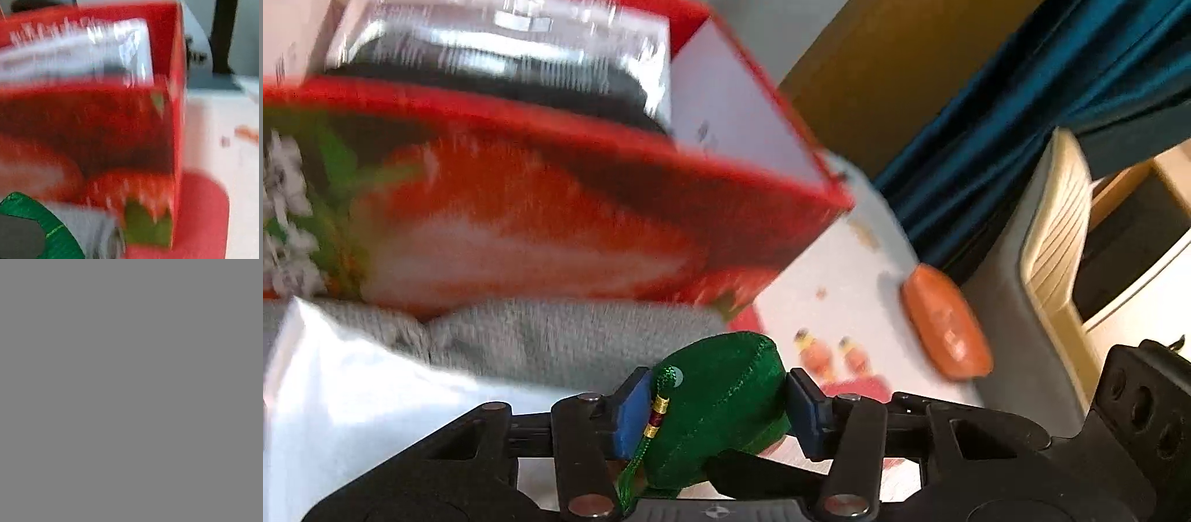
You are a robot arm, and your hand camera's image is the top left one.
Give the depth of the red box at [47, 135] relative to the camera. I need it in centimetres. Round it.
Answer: 20 centimetres.
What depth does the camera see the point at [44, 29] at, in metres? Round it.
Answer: 0.40 metres.
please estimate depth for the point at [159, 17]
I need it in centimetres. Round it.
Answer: 37 centimetres.
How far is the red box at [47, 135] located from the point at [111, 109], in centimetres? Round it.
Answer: 5 centimetres.
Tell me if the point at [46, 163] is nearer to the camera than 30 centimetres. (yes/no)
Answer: Yes.
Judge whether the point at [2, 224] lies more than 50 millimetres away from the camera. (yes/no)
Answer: Yes.
